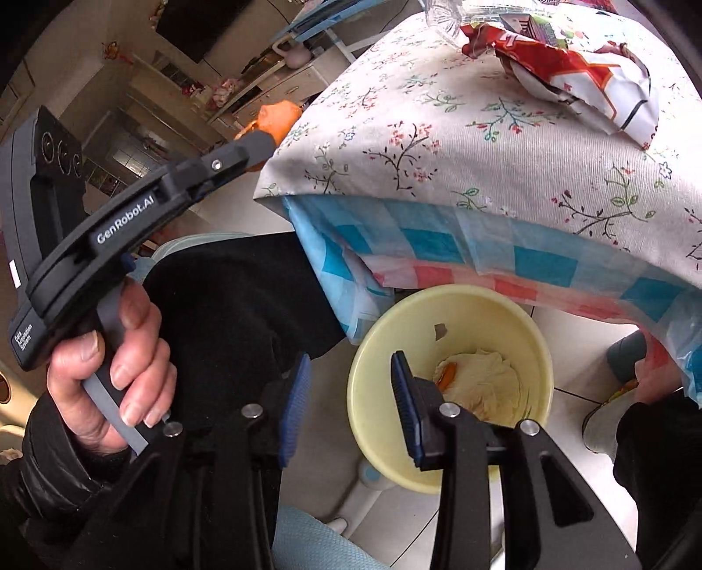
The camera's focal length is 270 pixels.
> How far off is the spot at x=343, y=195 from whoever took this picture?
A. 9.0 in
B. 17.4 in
A. 9.0 in
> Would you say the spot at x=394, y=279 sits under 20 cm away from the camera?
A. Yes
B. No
B. No
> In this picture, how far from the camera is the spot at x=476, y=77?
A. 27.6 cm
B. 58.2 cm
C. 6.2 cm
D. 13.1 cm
D. 13.1 cm
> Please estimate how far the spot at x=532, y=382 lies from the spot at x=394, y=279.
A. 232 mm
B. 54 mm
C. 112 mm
A. 232 mm
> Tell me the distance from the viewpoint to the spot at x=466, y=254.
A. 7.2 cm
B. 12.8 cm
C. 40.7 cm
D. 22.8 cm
D. 22.8 cm
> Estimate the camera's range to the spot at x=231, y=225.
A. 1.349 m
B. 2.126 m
A. 1.349 m
